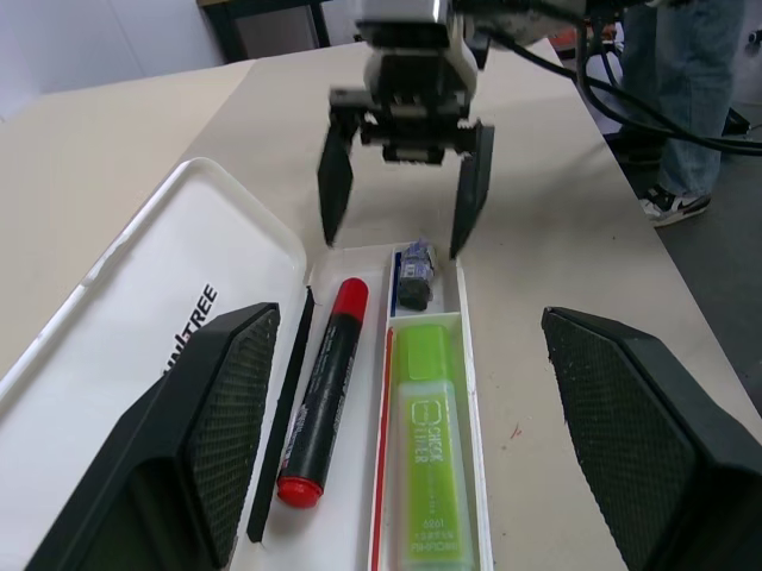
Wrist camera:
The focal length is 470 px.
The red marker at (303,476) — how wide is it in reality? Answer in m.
0.018 m.
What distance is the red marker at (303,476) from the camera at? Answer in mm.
194 mm.
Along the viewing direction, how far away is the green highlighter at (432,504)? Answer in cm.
18.0 cm.
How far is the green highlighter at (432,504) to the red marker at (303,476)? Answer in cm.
5.4 cm.
